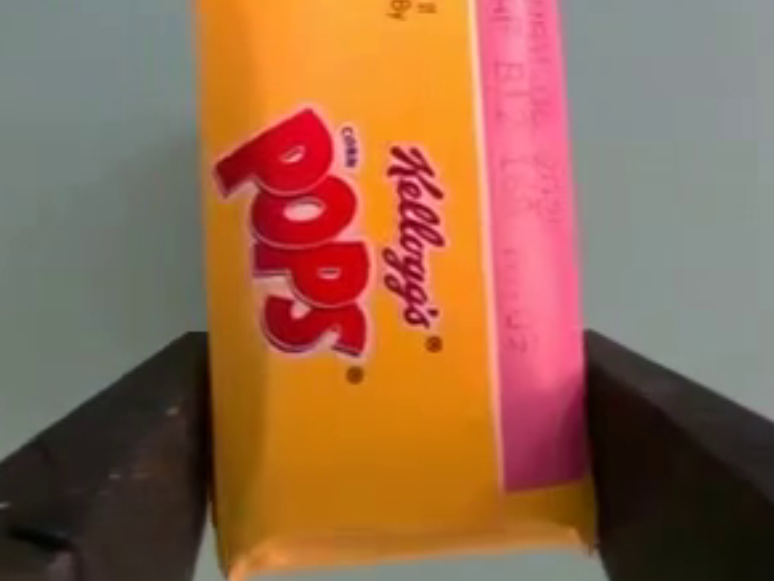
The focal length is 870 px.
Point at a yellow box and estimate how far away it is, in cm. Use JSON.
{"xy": [383, 112], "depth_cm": 8.7}
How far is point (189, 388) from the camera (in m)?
0.09
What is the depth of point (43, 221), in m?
0.21
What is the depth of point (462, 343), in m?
0.09
